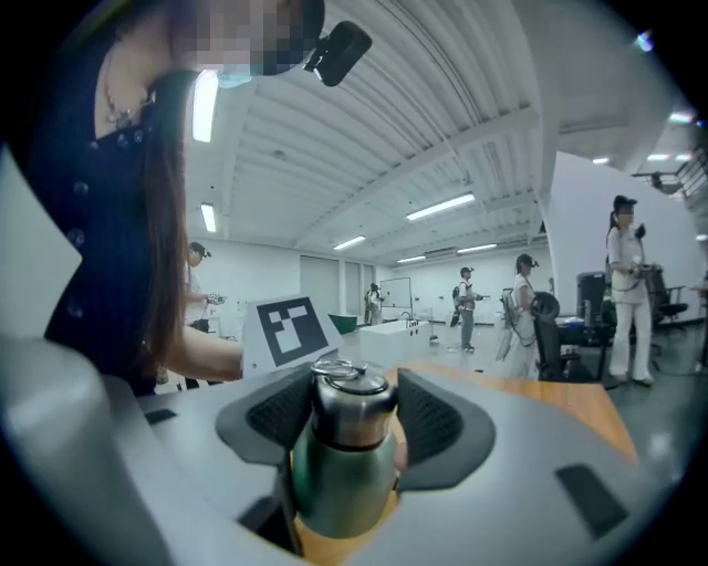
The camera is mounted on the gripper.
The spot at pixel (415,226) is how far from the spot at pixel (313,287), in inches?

Estimated: 125.7 in.

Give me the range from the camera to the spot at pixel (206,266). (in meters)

3.272 m from the camera.

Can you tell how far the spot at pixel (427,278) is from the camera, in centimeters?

I'd estimate 495.6 cm.

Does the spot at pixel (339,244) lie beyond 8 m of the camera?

no

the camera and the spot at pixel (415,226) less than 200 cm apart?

no

